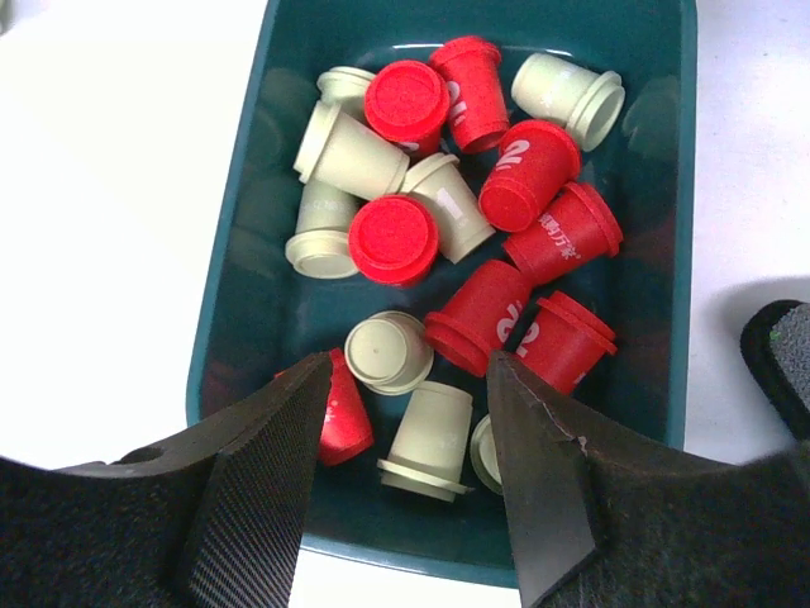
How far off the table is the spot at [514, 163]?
Around 3.9 cm.
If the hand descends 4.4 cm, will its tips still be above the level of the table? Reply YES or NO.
YES.
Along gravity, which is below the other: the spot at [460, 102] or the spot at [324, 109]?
The spot at [460, 102].
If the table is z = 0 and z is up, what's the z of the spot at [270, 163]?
Around 4.3 cm.
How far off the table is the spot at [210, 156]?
Around 0.0 cm.
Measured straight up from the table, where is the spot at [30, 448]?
Around 0.0 cm.
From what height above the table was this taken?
Around 22.9 cm.
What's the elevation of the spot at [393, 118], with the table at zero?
Around 4.4 cm.
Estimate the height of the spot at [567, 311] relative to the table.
Around 3.1 cm.
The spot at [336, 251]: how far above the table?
Around 3.1 cm.
